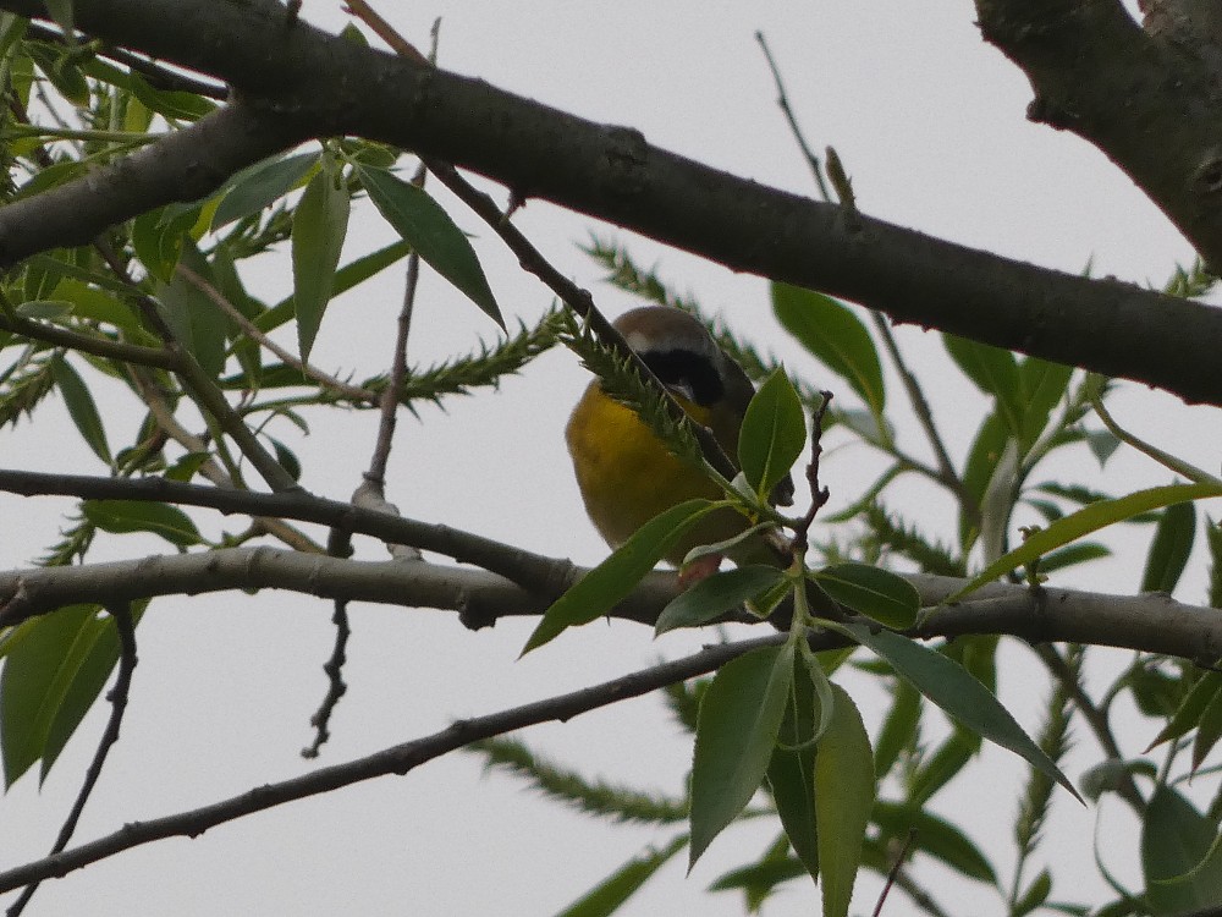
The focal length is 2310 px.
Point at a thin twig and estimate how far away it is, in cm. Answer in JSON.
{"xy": [793, 120], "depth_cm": 65.4}
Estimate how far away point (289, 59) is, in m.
0.500
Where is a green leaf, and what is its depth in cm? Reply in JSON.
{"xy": [957, 696], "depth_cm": 49.1}
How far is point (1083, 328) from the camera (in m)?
0.532
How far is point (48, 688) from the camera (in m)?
0.642
